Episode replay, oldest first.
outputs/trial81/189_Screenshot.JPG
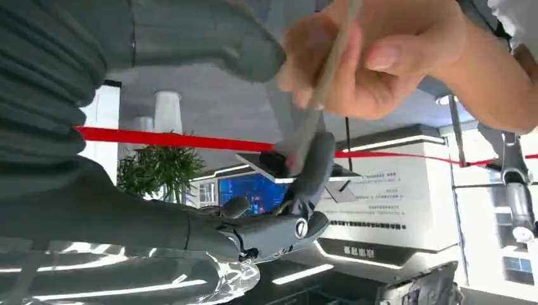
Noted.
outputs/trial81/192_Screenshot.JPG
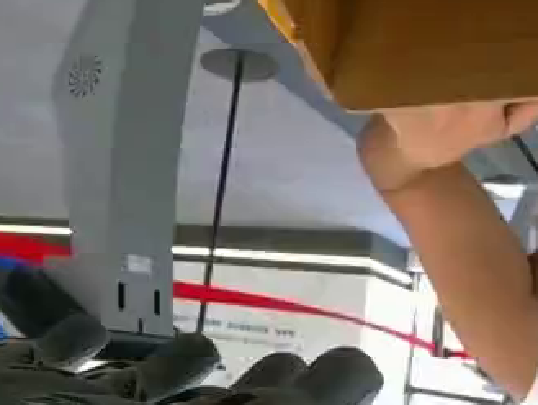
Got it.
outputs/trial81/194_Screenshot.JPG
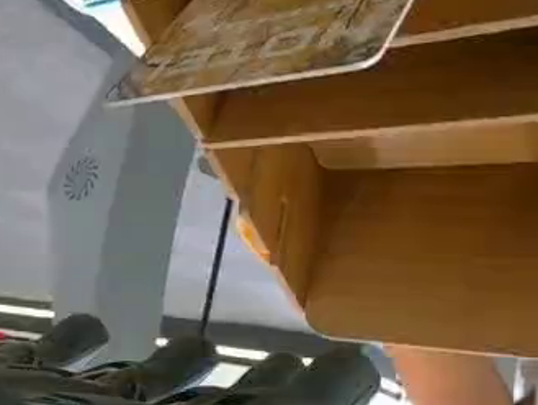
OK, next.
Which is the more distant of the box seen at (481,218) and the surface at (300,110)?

box seen at (481,218)

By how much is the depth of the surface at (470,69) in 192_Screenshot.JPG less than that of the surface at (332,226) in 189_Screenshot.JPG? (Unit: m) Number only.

6.11

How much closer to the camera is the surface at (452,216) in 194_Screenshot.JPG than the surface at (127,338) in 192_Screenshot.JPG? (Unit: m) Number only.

0.99

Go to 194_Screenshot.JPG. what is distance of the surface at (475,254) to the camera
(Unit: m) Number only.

0.24

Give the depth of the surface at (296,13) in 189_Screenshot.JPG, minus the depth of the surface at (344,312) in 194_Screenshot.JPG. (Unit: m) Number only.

1.03

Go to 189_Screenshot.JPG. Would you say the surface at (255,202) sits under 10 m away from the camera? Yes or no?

Yes.

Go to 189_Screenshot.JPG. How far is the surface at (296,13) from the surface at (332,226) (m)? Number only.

5.72

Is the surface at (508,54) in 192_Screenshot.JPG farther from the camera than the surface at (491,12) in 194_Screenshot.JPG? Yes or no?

Yes.

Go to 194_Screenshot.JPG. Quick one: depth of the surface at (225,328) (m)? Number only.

6.14

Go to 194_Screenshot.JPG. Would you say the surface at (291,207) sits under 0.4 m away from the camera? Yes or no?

Yes.

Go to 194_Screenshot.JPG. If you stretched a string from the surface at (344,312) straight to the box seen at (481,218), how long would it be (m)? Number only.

0.05

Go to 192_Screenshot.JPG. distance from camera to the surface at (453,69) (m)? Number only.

0.24

